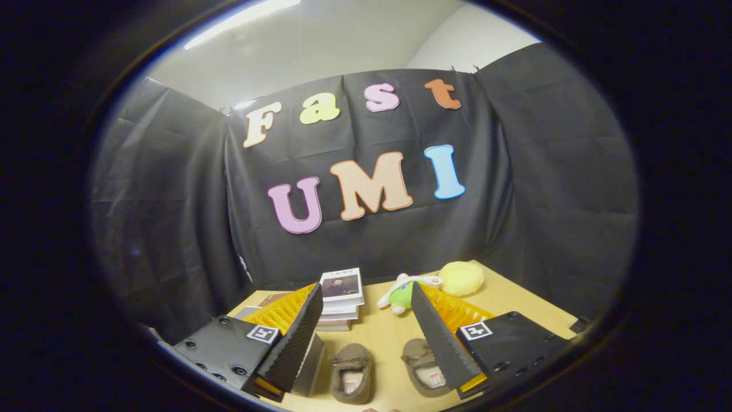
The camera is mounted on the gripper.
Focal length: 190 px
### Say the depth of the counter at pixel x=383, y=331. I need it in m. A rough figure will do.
Looks like 0.47 m.

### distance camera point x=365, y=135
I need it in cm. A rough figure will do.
That's 95 cm.

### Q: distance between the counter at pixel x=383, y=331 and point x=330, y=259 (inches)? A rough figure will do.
It comes to 23 in.

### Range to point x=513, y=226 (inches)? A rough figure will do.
36 in or so.

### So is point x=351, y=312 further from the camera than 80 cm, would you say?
No

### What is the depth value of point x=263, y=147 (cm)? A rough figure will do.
Approximately 94 cm.

